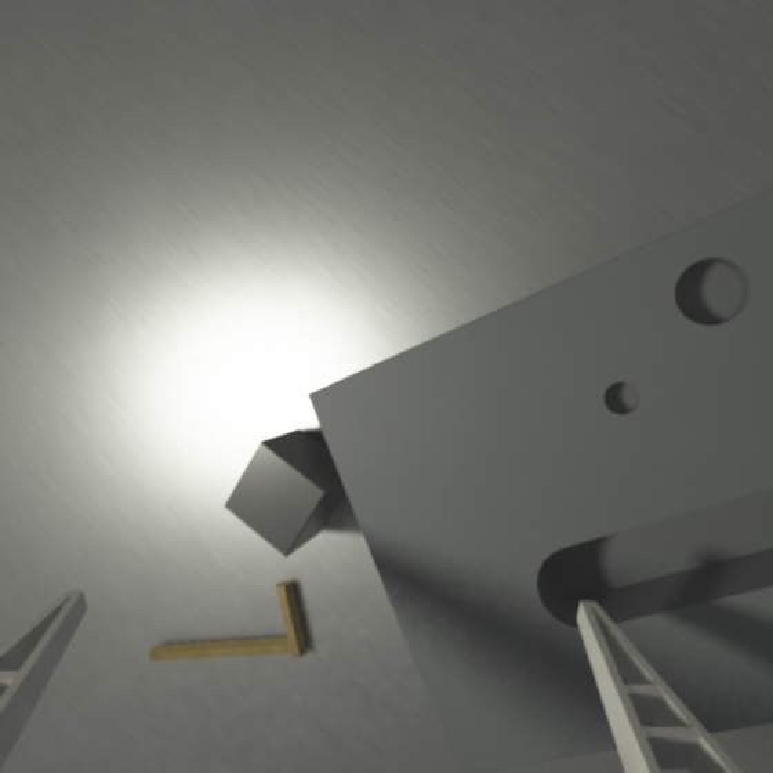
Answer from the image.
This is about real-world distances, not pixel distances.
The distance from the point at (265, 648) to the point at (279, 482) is 0.06 meters.
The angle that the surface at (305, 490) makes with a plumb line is 90 deg.
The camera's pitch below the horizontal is 70 deg.
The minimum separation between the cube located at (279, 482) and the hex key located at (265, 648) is 0.02 meters.
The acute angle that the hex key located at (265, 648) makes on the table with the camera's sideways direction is 13 deg.
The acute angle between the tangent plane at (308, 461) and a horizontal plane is 90 deg.
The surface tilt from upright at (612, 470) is 90 deg.
